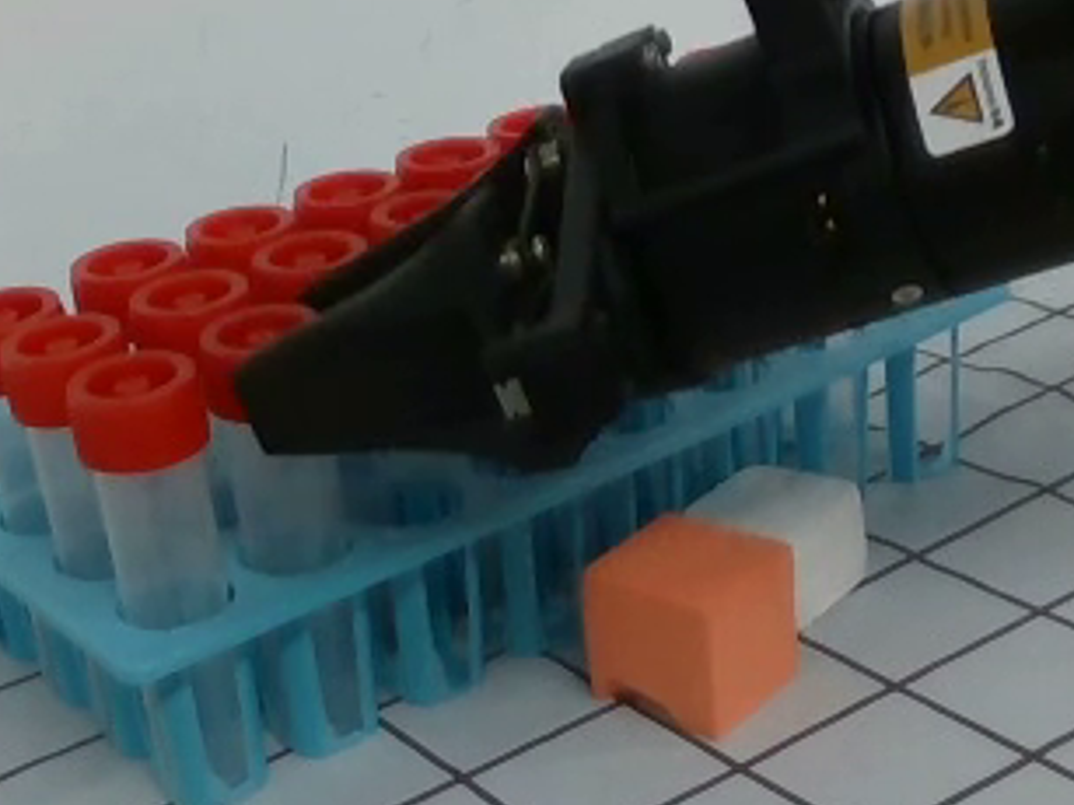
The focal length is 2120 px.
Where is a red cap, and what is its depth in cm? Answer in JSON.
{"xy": [134, 404], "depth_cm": 44.5}
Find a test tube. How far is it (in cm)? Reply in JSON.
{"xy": [47, 351], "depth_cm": 48.7}
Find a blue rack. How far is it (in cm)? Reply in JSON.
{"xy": [467, 579], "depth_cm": 51.6}
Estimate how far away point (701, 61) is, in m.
0.412
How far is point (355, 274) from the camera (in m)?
0.471
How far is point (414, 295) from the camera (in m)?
0.424
